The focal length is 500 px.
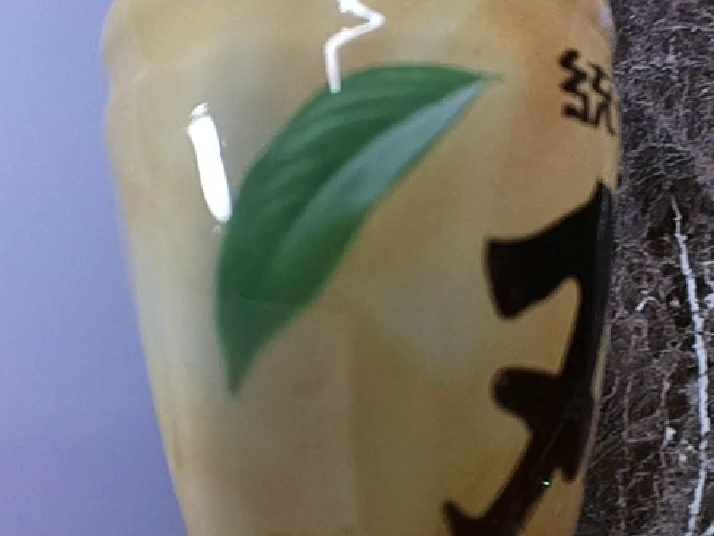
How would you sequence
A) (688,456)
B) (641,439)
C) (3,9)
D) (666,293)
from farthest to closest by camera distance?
(3,9)
(666,293)
(641,439)
(688,456)

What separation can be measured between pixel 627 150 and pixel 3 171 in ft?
2.070

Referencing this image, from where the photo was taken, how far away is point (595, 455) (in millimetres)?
303

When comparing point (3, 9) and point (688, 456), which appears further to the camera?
point (3, 9)

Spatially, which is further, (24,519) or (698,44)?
(24,519)

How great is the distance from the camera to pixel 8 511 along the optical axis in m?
0.450

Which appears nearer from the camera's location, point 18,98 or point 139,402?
point 18,98

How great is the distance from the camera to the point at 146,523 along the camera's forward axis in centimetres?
55.8

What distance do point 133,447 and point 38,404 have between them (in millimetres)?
132

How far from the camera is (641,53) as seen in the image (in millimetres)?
377

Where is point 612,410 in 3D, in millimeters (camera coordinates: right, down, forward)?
(177, 99, 307)

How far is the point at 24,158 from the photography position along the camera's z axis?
0.476 m

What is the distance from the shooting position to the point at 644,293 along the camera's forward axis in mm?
318

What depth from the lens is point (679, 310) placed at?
29.2 centimetres

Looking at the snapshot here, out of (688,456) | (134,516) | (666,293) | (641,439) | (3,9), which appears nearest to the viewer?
(688,456)

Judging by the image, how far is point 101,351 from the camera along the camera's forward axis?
53.5 cm

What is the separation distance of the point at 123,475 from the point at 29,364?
7.13 inches

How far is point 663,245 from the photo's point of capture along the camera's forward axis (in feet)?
1.040

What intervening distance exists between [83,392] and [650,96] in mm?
666

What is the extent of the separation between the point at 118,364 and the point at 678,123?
0.630 m

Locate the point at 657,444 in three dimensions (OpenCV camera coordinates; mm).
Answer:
(196, 116, 272)

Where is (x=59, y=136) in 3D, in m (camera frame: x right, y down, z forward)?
(-0.349, -0.153, 0.500)

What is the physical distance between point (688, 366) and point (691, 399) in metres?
0.023
